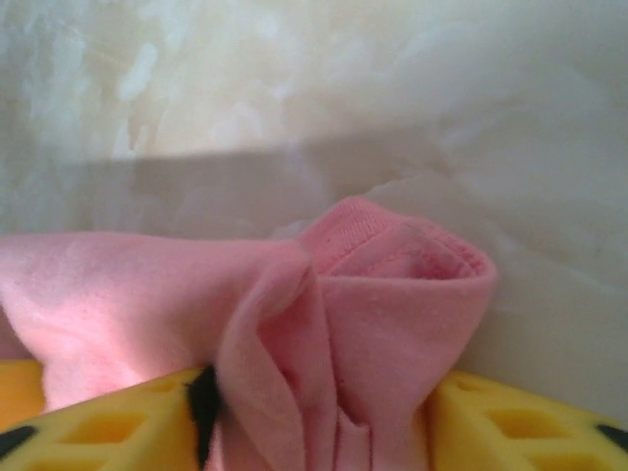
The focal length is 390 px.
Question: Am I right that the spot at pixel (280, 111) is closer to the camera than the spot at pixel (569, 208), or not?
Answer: nope

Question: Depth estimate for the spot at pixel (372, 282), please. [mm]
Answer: 84 mm

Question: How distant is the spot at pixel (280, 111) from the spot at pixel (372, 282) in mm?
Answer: 63 mm

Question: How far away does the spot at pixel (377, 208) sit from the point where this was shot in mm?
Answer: 99 mm

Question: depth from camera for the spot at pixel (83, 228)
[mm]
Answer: 167 mm

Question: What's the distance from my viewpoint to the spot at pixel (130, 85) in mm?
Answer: 154 mm

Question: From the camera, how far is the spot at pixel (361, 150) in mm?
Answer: 104 mm

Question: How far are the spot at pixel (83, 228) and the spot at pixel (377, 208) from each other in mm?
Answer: 135 mm

